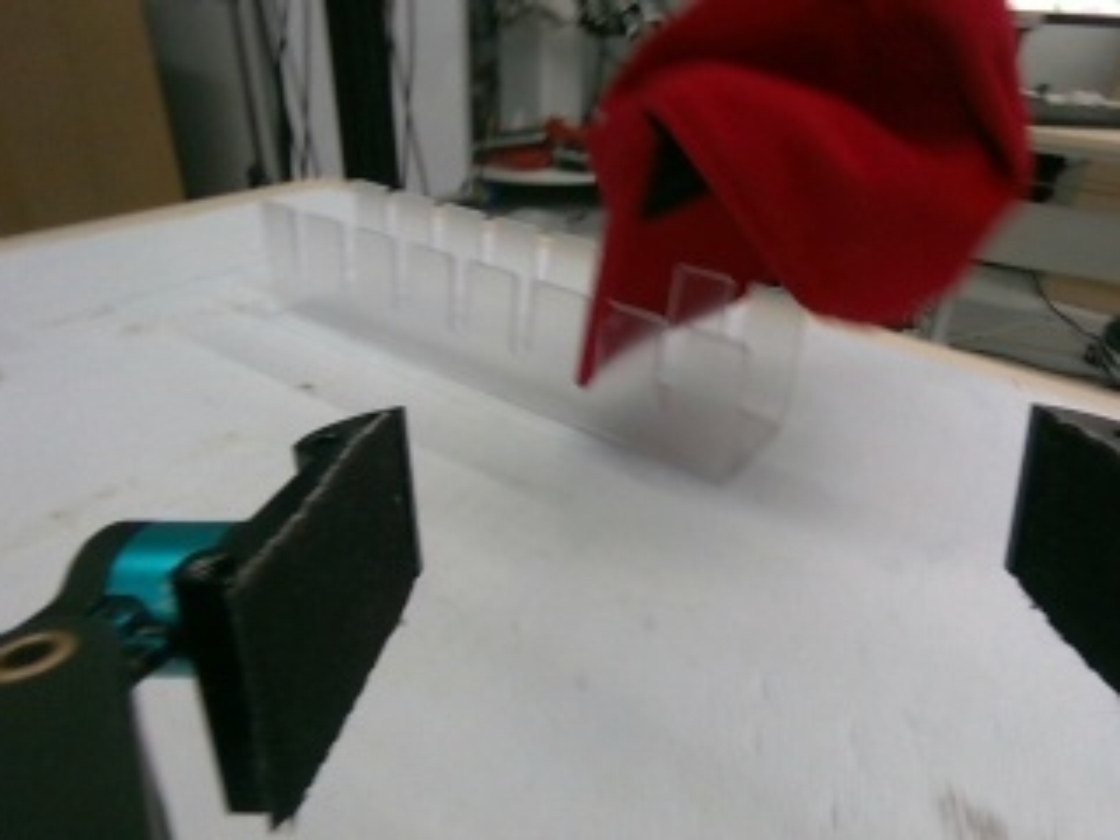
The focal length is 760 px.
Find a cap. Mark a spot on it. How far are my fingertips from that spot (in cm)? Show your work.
Where the fingertips would meet: pixel (692, 463), depth ≈ 11.2 cm
Cap: pixel (820, 141), depth ≈ 22.6 cm
Ahead = object depth - fingertip depth = 22.6 - 11.2 = 11.4 cm
Right of the fingertips ≈ 4.7 cm
Down from the fingertips ≈ -8.9 cm
Straight-line distance = √(ahead² + right² + down²) = √(11.4² + 4.7² + (-8.9)²) = 15.2 cm
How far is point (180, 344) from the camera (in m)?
0.41
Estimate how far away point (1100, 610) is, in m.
0.09
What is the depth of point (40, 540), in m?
0.27
